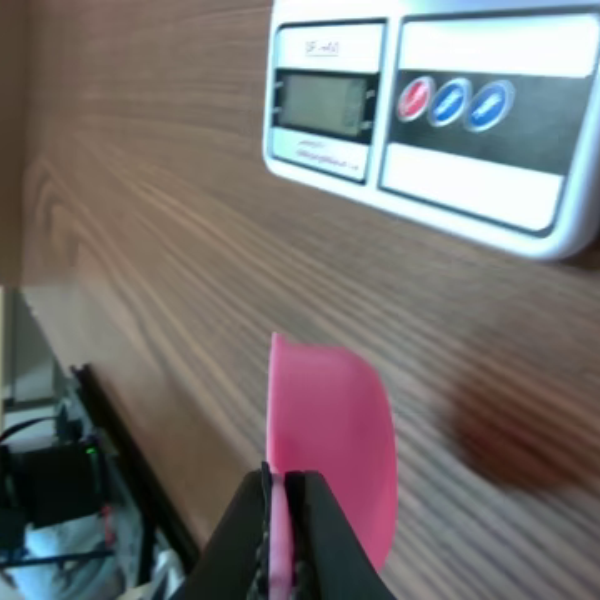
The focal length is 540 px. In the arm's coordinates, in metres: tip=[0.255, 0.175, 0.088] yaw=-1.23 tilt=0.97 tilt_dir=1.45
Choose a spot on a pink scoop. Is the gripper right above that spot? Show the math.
Pink scoop: pixel (330, 434)
Going straight down, the gripper lands at: (567, 409)
Offset right in the picture ≈ -0.025 m
Offset up in the picture ≈ -0.001 m
Picture right, in the arm's axes = (cos(yaw), sin(yaw)) = (cos(-1.23), sin(-1.23)) = (0.334, -0.942)
Picture up, in the arm's axes = (-sin(yaw), cos(yaw)) = (0.942, 0.334)
Move = offset right × picture right + offset up × picture up = -0.025 × (0.334, -0.942) + (-0.001) × (0.942, 0.334) = (-0.009, 0.023) m
Target = tip + move = (0.255, 0.175) + (-0.009, 0.023) = (0.246, 0.198) m
Distance to move = √((-0.009)² + 0.023²) = 0.025 m
Lined up (within 0.02 m)? 0.025 ≥ 0.02, so no
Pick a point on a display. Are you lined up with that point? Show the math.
Display: pixel (322, 102)
Going straight down, the gripper lands at: (567, 409)
Offset right in the picture ≈ -0.089 m
Offset up in the picture ≈ 0.106 m
Picture right, in the arm's axes = (cos(yaw), sin(yaw)) = (cos(-1.23), sin(-1.23)) = (0.334, -0.942)
Picture up, in the arm's axes = (-sin(yaw), cos(yaw)) = (0.942, 0.334)
Move = offset right × picture right + offset up × picture up = -0.089 × (0.334, -0.942) + 0.106 × (0.942, 0.334) = (0.070, 0.119) m
Target = tip + move = (0.255, 0.175) + (0.070, 0.119) = (0.325, 0.294) m
Distance to move = √(0.070² + 0.119²) = 0.138 m
Lined up (within 0.02 m)? 0.138 ≥ 0.02, so no
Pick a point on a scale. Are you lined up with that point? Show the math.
Scale: pixel (452, 102)
Going straight down, the gripper lands at: (567, 409)
Offset right in the picture ≈ -0.027 m
Offset up in the picture ≈ 0.090 m
Picture right, in the arm's axes = (cos(yaw), sin(yaw)) = (cos(-1.23), sin(-1.23)) = (0.334, -0.942)
Picture up, in the arm's axes = (-sin(yaw), cos(yaw)) = (0.942, 0.334)
Move = offset right × picture right + offset up × picture up = -0.027 × (0.334, -0.942) + 0.090 × (0.942, 0.334) = (0.076, 0.055) m
Target = tip + move = (0.255, 0.175) + (0.076, 0.055) = (0.331, 0.230) m
Distance to move = √(0.076² + 0.055²) = 0.094 m
Lined up (within 0.02 m)? 0.094 ≥ 0.02, so no
